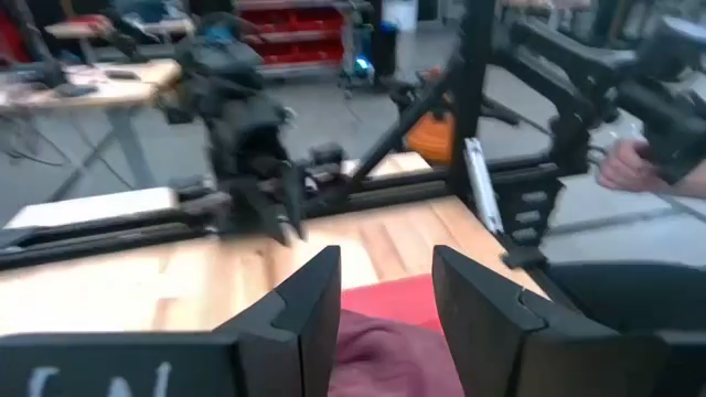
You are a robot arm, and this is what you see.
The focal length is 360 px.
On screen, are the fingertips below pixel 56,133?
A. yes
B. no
A. yes
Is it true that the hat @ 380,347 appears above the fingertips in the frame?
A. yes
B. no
B. no
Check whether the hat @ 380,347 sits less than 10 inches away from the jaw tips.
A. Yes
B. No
A. Yes
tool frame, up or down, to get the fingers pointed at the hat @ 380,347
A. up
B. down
B. down
